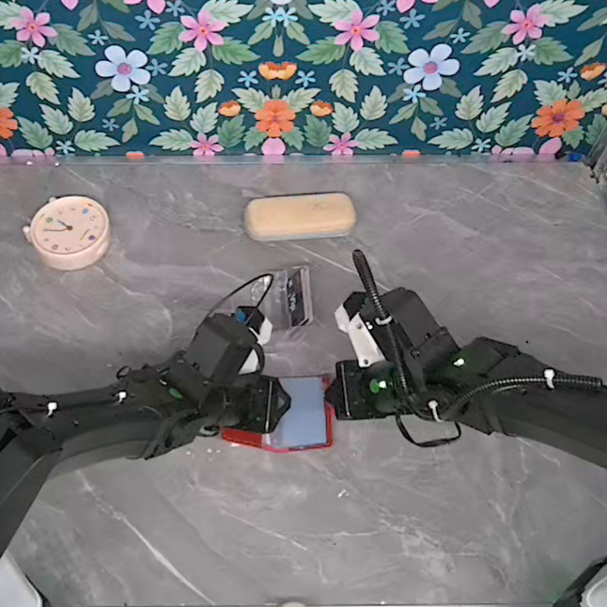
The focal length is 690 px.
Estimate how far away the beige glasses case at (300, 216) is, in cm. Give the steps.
Endpoints: (244, 216), (357, 216)
Real size ≈ 18.0 cm
Size in the image = 357 - 244 = 113 px
Distance from the camera = focal length · real size / size in the image = 690 · 18.0 / 113 = 109.9 cm
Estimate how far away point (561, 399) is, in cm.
56.1
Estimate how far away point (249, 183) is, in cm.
120.7
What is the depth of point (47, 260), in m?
1.089
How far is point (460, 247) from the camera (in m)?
1.114
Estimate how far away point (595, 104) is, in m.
1.176
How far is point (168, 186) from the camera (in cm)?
120.2
